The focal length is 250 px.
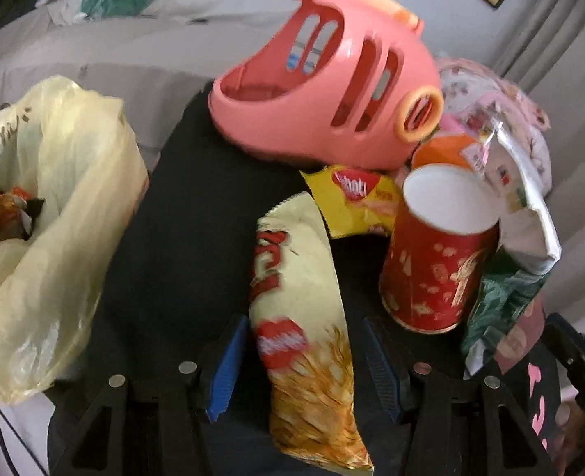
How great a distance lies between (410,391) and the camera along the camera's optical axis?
0.07 metres

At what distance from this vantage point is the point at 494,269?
0.264 feet

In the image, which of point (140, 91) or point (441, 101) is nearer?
point (441, 101)

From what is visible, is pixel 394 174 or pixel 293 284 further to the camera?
pixel 394 174

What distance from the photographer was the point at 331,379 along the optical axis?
0.09 m

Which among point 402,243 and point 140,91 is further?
point 140,91

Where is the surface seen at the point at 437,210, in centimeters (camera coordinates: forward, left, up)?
(9.3, -6.0, 1.2)

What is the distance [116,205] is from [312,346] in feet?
0.43

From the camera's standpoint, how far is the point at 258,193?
0.18 metres

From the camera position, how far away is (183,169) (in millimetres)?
168

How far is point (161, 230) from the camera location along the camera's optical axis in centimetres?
13.4

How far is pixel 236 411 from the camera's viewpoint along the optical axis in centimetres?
9.4

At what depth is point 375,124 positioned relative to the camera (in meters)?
0.17

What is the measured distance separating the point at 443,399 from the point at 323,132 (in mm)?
174

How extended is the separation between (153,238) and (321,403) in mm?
120

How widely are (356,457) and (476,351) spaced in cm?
12.4

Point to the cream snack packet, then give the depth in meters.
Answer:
(302, 322), 0.101 meters

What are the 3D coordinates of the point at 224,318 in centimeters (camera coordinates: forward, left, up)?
(12.0, 3.5, -4.0)
